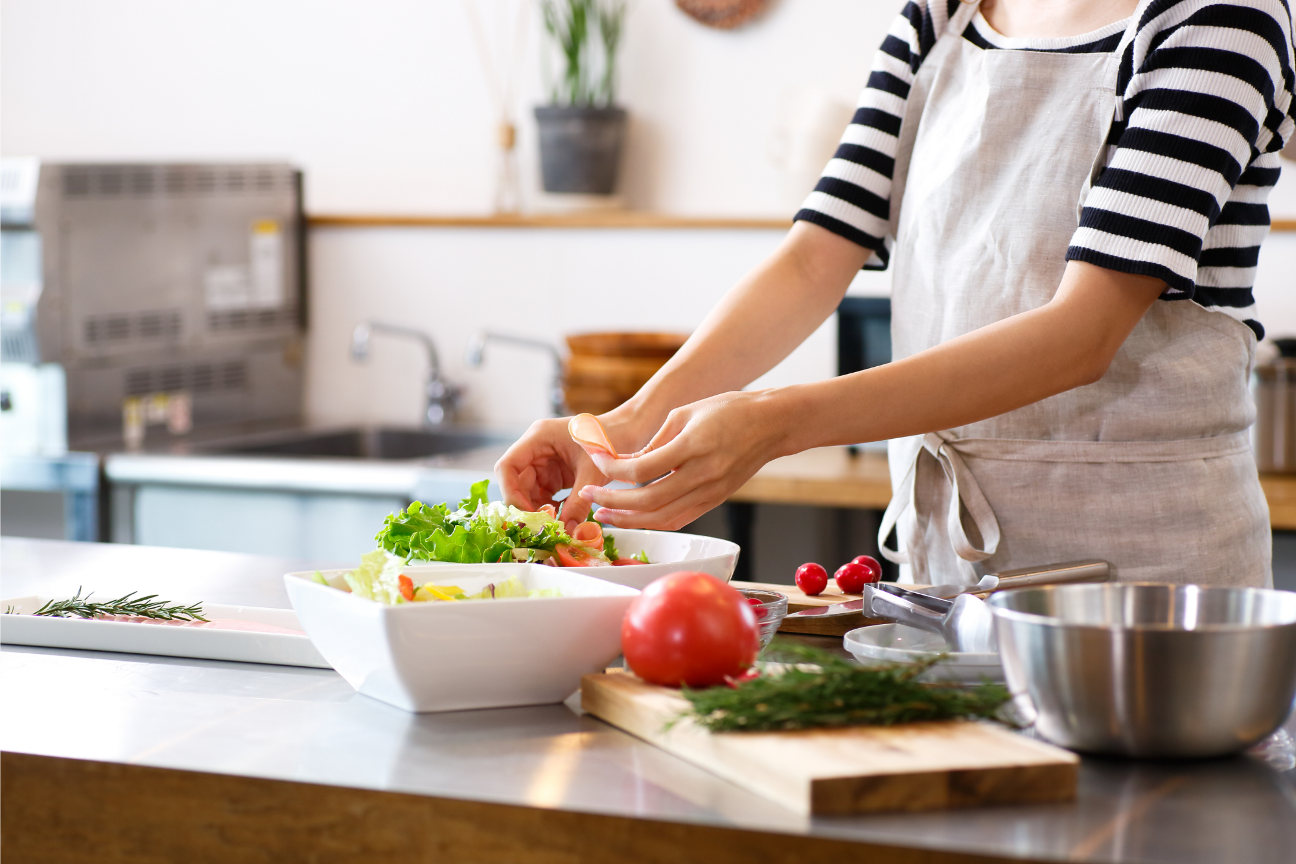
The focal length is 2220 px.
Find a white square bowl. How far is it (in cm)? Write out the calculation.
Location: (465, 637)
Edges: (307, 634), (618, 634)
Apparent size = 618 - 307 = 311 px
Real size ≈ 18.7 cm
Depth = focal length × real size / apparent size = 2220 × 18.7 / 311 = 133.5 cm
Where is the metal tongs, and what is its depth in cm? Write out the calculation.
Location: (967, 606)
Edges: (873, 616), (1109, 575)
Apparent size = √((1109 - 873)² + (616 - 575)²) = 240 px
Real size ≈ 15.6 cm
Depth = focal length × real size / apparent size = 2220 × 15.6 / 240 = 144.3 cm
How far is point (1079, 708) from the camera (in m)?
1.25
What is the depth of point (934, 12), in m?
1.82
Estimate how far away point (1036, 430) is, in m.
1.75
